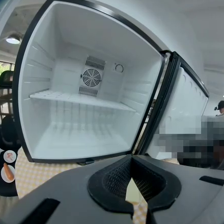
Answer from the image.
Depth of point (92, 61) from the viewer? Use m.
0.339 m
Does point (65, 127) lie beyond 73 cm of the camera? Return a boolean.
false
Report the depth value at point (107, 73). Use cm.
38.1 cm
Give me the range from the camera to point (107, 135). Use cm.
39.3 cm
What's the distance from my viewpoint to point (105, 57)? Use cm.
34.9 cm
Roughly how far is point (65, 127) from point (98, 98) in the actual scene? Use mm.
216 mm
